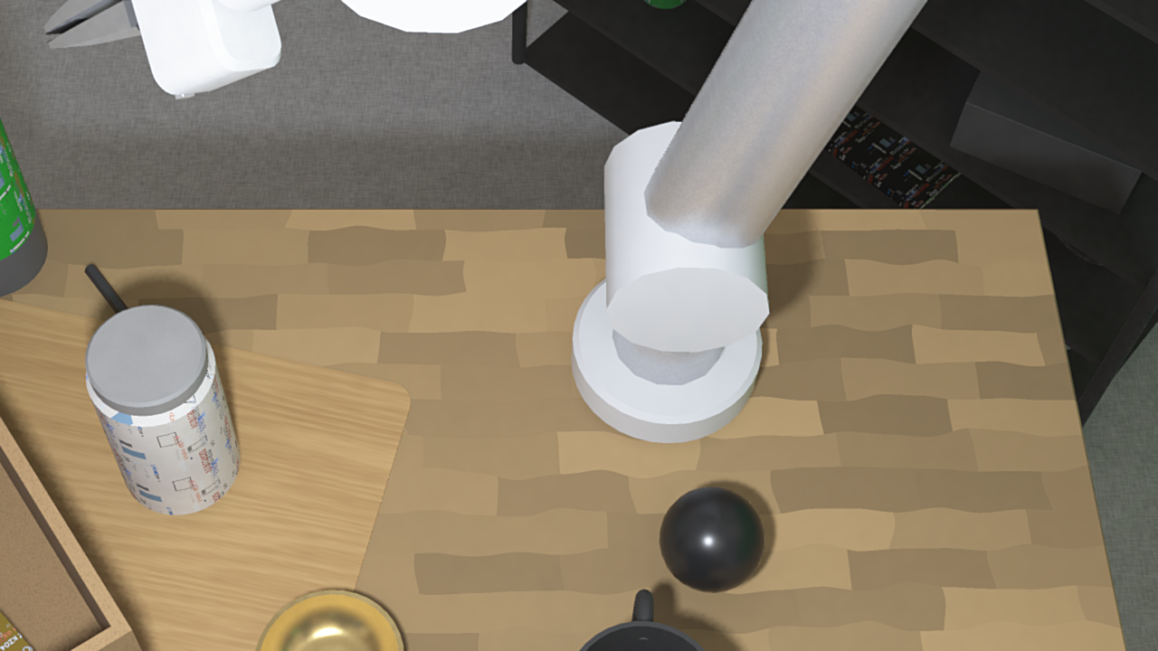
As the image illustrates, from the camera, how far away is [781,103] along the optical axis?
2.964 ft

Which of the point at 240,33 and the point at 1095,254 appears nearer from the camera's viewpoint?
the point at 240,33

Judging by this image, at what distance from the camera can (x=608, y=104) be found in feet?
7.266

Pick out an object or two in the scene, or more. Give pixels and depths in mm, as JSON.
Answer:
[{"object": "ball", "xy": [712, 539], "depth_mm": 1066}]

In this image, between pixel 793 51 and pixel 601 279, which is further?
pixel 601 279

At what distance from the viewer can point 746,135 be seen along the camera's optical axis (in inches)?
36.69

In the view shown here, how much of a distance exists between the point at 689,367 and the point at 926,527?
0.189m

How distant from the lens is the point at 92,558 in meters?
1.108

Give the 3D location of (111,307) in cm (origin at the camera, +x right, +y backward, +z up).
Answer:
(-32.2, -120.0, 1.2)

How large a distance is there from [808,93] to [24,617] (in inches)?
22.92

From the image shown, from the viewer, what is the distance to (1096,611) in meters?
1.120

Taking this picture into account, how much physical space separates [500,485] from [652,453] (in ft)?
0.342

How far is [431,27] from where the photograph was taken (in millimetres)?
761

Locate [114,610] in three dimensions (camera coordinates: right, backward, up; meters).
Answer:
(-0.243, -0.912, -0.149)

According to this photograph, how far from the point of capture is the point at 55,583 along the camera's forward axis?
1.095 meters

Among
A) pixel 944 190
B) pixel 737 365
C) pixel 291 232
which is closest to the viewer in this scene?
pixel 737 365

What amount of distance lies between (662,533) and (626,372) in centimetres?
12.2

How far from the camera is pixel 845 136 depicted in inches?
78.56
